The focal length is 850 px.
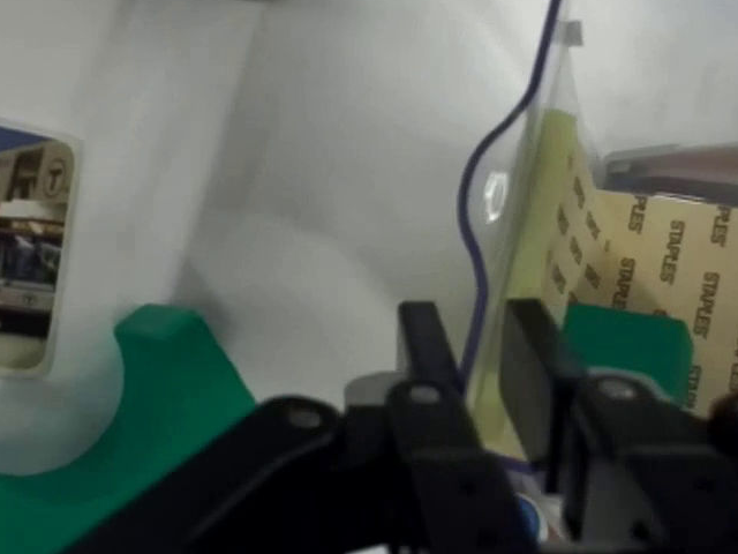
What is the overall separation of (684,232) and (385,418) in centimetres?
13.9

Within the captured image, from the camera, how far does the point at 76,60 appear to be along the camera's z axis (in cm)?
18.5

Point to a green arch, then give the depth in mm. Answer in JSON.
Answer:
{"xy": [88, 449], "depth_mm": 190}

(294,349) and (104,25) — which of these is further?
(294,349)

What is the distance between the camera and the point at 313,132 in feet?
0.727

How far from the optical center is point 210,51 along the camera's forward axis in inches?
8.01

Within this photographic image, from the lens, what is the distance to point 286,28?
21.6 cm

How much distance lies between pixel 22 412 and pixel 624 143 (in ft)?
0.685

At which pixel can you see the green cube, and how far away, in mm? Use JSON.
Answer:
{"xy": [632, 343], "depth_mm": 221}

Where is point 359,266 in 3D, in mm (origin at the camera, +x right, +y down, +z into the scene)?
(-3, -3, 231)

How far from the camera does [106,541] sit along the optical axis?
0.095m

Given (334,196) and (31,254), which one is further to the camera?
(334,196)

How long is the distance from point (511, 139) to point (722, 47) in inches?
4.73

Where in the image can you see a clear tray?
(519, 167)

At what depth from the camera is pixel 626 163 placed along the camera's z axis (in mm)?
270

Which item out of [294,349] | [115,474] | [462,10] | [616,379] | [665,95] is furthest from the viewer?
[665,95]

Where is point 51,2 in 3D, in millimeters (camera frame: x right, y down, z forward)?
(-70, -60, 181)

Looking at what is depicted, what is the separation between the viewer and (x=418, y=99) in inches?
9.51

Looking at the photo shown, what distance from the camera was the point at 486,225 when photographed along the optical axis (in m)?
0.257
